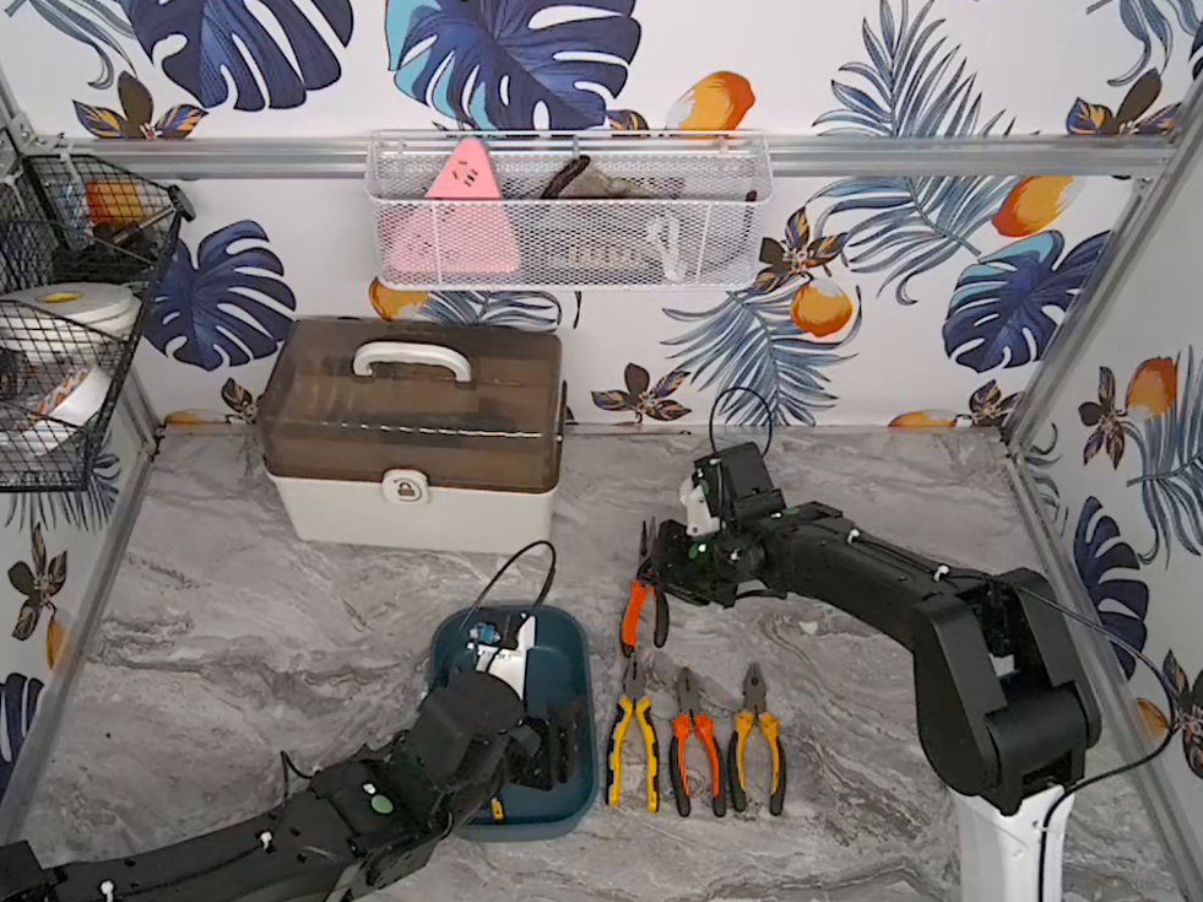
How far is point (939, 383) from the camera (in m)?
1.20
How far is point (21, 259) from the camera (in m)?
0.98
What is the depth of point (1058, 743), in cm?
57.3
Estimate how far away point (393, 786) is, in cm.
65.6
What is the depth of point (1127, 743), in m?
0.98
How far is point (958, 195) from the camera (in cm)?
99.9
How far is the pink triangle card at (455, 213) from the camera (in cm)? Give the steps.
Opposite edges: (455, 150), (455, 276)
Physical size ≈ 12.1 cm
Size in the image = 276 - 150 = 126 px
Focal length ≈ 920 px
Depth = focal length * physical size / size in the image = 920 * 12.1 / 126 = 88.3 cm
